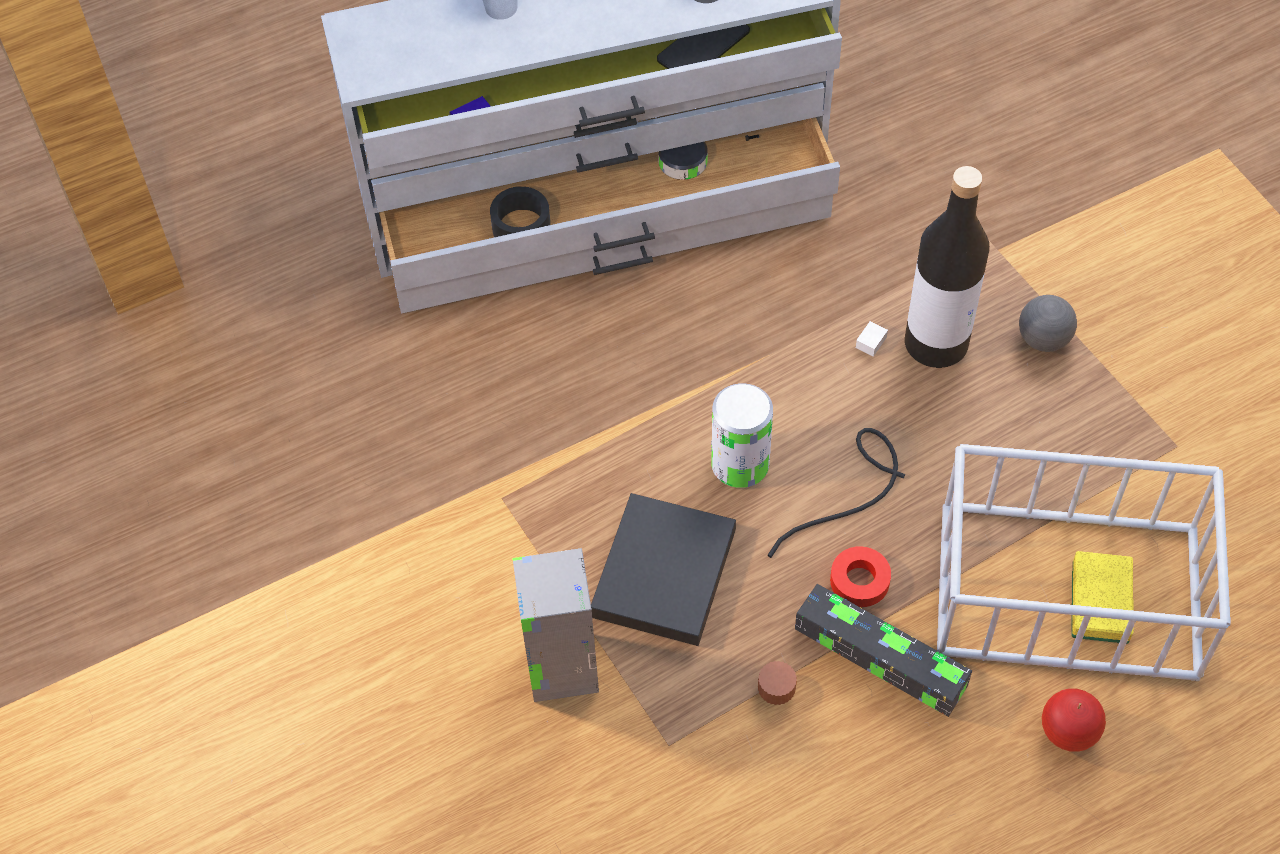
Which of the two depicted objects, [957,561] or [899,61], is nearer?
[957,561]

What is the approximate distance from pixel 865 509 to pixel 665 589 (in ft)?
0.828

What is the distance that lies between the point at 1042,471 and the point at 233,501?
151.0cm

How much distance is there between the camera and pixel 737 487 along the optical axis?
7.127 ft

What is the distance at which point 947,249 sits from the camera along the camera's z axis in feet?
6.860

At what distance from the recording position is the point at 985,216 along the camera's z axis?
3388 mm

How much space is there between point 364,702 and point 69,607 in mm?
1134

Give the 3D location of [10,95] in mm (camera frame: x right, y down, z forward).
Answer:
(-1174, -618, 3590)

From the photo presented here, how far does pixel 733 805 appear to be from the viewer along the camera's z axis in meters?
1.976

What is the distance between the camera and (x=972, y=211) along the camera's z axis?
205.6 cm

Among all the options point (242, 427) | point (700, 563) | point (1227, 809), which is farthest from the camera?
point (242, 427)

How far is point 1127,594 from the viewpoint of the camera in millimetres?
2067

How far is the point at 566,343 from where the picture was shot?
10.698 feet

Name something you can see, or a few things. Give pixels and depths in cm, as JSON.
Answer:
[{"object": "box", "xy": [663, 569], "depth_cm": 209.5}, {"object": "can", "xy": [741, 435], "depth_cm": 207.9}]

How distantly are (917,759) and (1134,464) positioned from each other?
1.266ft

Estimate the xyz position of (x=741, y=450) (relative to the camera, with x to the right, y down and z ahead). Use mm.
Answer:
(111, 26, 2105)

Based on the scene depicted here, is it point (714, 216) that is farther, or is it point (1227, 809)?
point (714, 216)

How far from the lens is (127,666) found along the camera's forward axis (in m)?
2.075
